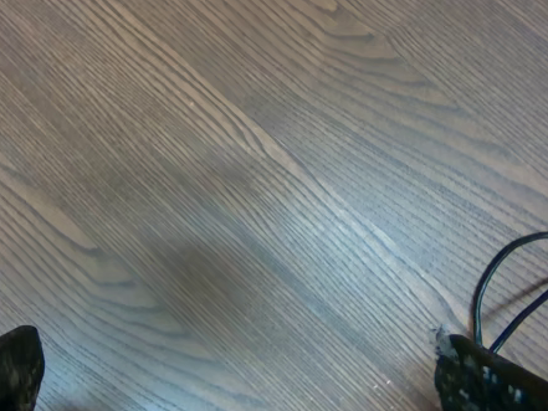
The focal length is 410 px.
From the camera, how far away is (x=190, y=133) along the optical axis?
1.089 feet

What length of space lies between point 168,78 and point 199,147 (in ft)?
0.212

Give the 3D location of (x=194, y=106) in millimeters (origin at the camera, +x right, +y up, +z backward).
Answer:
(-67, 83, -334)

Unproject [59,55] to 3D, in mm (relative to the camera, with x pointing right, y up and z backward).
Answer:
(-184, 129, -333)

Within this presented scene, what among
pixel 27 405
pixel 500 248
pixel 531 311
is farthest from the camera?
pixel 500 248

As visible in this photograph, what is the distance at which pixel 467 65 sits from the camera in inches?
13.63

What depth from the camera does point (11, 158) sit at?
0.325 meters

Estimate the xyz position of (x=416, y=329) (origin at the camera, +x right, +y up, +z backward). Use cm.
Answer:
(11.2, -9.8, -32.6)

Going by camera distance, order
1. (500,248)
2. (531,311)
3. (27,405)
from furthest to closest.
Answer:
(500,248) → (531,311) → (27,405)

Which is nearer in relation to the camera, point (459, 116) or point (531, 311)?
point (531, 311)

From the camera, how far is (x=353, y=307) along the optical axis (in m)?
0.326

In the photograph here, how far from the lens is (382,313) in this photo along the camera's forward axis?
1.070 ft

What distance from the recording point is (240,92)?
13.24 inches

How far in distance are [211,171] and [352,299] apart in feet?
0.502

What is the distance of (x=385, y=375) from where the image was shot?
322 mm

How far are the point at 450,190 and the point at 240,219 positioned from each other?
171 millimetres

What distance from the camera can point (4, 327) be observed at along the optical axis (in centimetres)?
31.3

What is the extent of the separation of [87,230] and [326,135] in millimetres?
211

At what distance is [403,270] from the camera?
1.081 feet

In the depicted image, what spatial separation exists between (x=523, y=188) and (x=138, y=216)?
314mm

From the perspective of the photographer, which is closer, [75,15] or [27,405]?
[27,405]

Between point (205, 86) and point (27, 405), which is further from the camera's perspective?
point (205, 86)

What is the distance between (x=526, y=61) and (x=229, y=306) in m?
0.317
